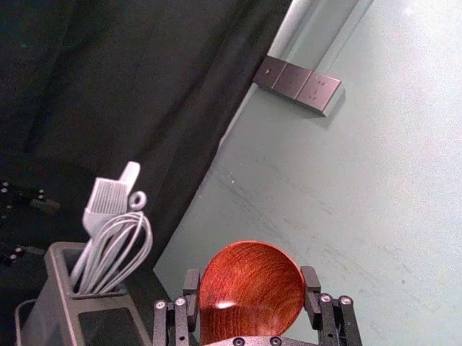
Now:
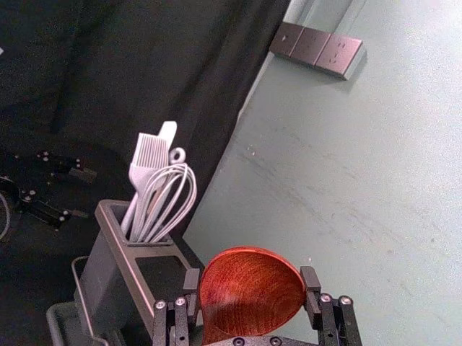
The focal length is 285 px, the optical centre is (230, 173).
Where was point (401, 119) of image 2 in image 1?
[375, 158]
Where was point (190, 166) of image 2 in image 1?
[169, 190]
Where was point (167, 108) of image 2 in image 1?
[149, 133]
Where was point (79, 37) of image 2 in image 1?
[61, 60]
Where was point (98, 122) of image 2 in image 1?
[76, 143]
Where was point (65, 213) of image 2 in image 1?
[18, 250]
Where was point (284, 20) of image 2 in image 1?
[269, 54]
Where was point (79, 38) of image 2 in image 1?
[61, 60]
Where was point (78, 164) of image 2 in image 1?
[40, 195]
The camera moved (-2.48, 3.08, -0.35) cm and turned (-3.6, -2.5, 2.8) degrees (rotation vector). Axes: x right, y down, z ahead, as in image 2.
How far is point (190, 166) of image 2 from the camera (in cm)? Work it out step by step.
In image 1: (169, 190)
Lens distortion: small
With the camera's turn undone = (169, 190) rotated by (3.6, 2.5, -2.8) degrees = (182, 175)
Disparity in y = 175 - 166 = 9 px, too small to triangulate
Depth by eye: about 95.6 cm
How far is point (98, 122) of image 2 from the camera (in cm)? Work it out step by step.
In image 1: (76, 143)
Lens distortion: small
With the camera's turn undone = (76, 143) rotated by (3.6, 2.5, -2.8) degrees = (89, 133)
Disparity in y = 133 - 122 = 11 px
Pixels from centre = 133 - 173 = -40 px
Depth = (focal length * move down - pixels from centre * move ahead) / disparity = (285 * 3.08 - (-40) * (-0.35)) / 11 = (877.8 - 14) / 11 = 863.8 / 11 = 78.5 cm
